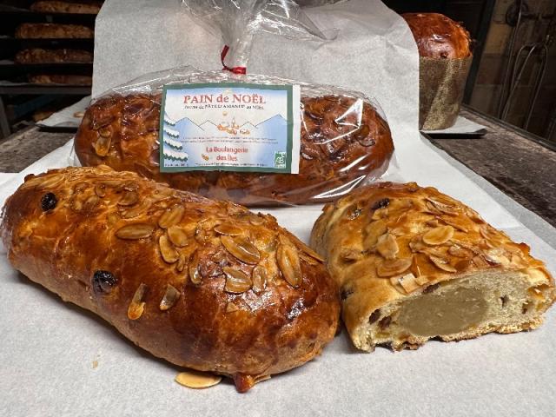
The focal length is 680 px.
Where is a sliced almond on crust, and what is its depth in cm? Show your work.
Location: (197, 380)
Edges: (175, 379), (221, 380)
Apparent size = √((221 - 175)² + (380 - 379)²) = 46 px
True size ≈ 2.3 cm
Distance = focal length · true size / apparent size = 680 · 2.3 / 46 = 34.0 cm
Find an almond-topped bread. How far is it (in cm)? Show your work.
Location: (426, 269)
Edges: (311, 236), (551, 304)
Apparent size = √((551 - 311)² + (304 - 236)²) = 249 px
True size ≈ 13.3 cm
Distance = focal length · true size / apparent size = 680 · 13.3 / 249 = 36.3 cm
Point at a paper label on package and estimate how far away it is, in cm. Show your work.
Location: (229, 128)
Edges: (160, 128), (299, 128)
Apparent size = 299 - 160 = 139 px
True size ≈ 9.4 cm
Distance = focal length · true size / apparent size = 680 · 9.4 / 139 = 46.0 cm
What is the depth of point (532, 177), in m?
0.536
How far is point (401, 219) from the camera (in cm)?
38.3
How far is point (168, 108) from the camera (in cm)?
46.2
